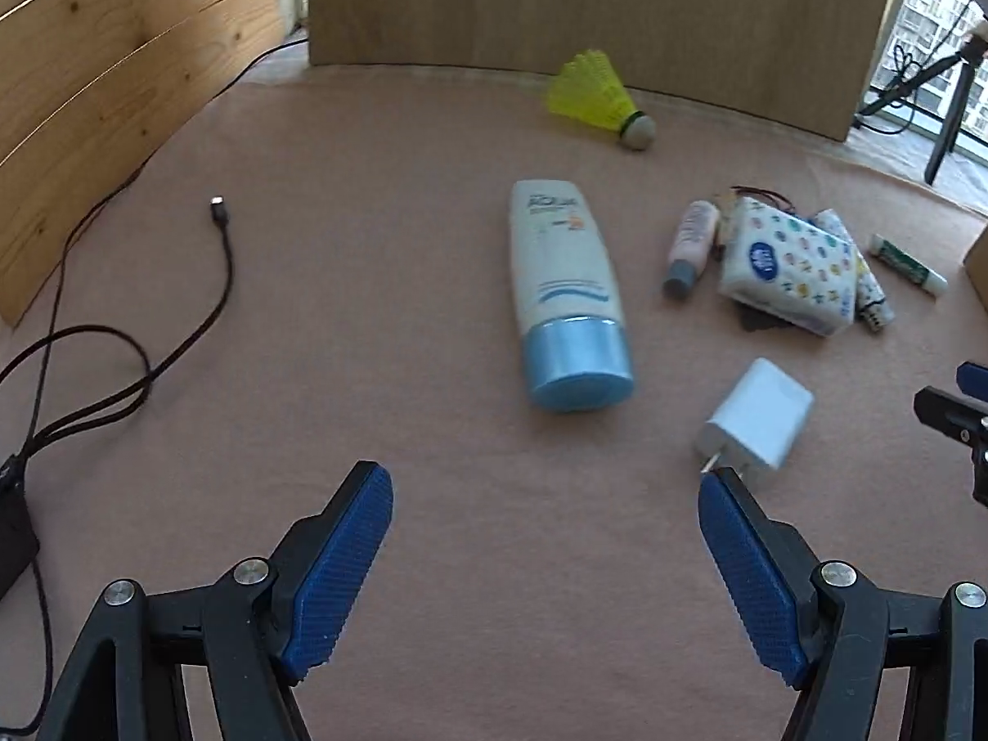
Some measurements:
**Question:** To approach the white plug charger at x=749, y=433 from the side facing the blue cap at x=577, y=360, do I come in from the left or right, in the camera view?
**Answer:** left

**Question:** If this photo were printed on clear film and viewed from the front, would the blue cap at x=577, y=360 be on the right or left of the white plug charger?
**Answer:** left

